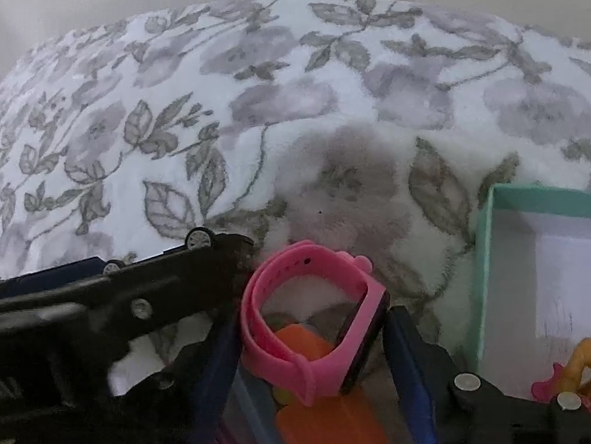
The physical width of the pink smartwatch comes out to 4.5 centimetres.
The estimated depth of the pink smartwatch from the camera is 9.8 centimetres.
